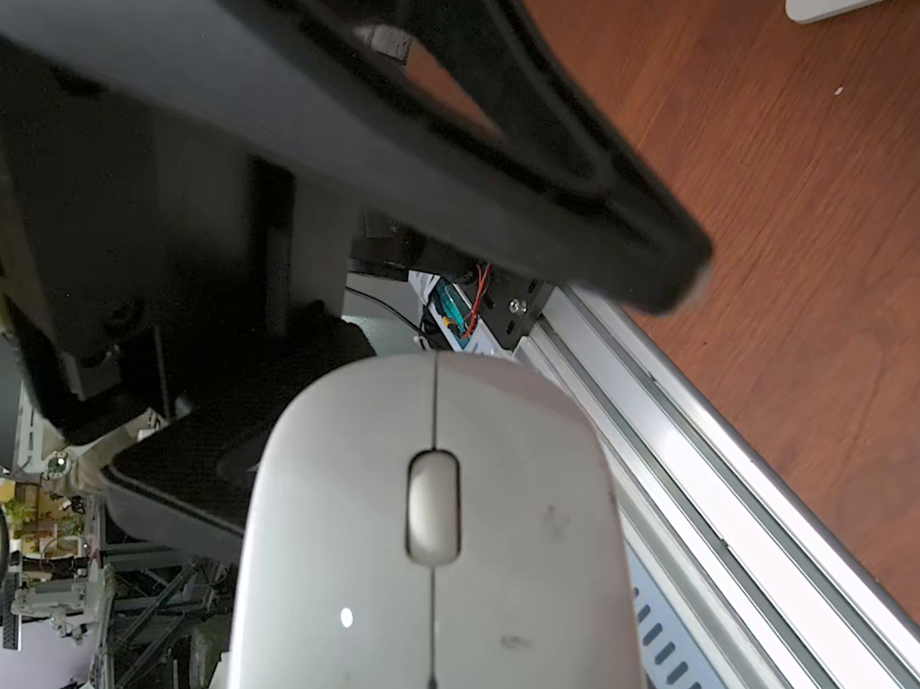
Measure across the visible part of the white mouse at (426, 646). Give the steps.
Physical size: about 5.2 cm
Edges: (232, 648), (636, 645)
Apparent size = sqrt((636 - 232)^2 + (648 - 645)^2) = 404 px
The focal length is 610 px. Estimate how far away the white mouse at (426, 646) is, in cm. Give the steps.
Distance from the camera = focal length * physical size / apparent size = 610 * 5.2 / 404 = 7.9 cm
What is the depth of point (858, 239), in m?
0.28
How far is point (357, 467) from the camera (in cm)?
8.8
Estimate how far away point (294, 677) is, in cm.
7.7
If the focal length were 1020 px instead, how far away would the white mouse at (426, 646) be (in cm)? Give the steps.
Distance from the camera = focal length * physical size / apparent size = 1020 * 5.2 / 404 = 13.1 cm
